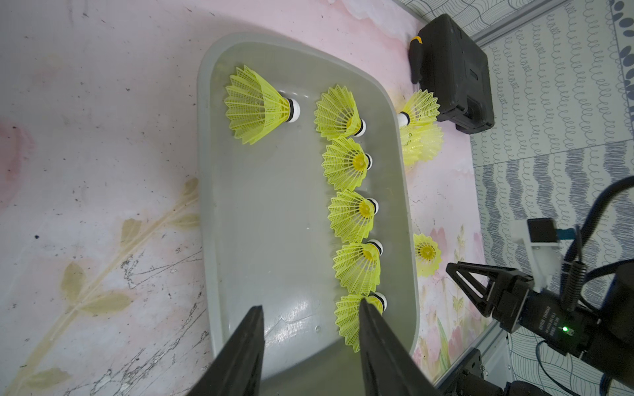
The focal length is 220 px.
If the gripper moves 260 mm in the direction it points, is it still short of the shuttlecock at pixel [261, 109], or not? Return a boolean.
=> False
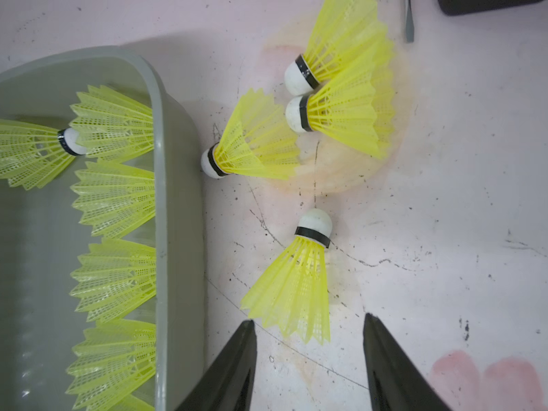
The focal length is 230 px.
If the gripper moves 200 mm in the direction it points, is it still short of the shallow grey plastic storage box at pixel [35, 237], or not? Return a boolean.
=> False
